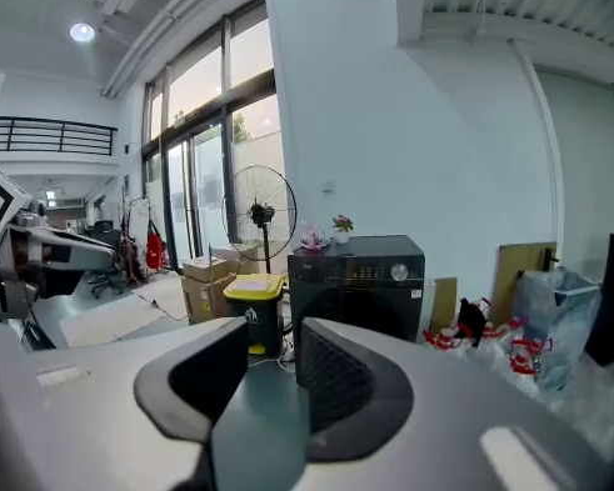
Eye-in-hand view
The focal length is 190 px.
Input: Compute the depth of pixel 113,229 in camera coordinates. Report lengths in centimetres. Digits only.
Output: 181.8
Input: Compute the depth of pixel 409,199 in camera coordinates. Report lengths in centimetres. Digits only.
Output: 128.2
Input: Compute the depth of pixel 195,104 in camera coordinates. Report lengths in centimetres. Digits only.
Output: 200.4
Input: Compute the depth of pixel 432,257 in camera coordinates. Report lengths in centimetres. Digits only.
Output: 130.2
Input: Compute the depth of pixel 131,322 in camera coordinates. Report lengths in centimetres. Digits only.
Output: 137.2
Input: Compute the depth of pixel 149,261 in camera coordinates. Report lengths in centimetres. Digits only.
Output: 233.7
